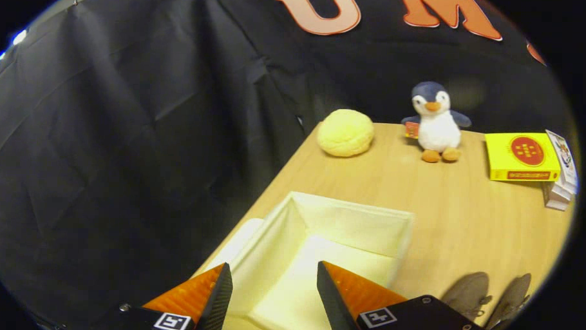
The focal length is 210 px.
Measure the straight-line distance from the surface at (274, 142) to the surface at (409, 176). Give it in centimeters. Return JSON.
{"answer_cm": 73.2}
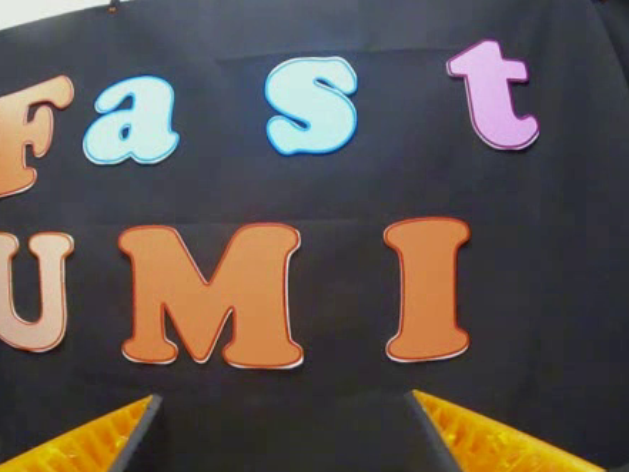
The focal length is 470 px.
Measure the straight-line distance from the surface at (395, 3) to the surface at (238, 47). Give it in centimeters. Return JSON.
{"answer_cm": 40.6}
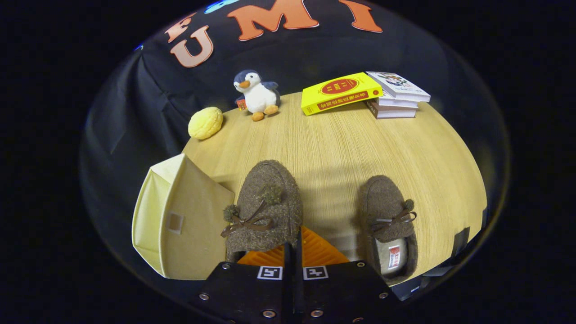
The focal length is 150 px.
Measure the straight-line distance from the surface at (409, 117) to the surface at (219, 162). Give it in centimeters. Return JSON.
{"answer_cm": 63.8}
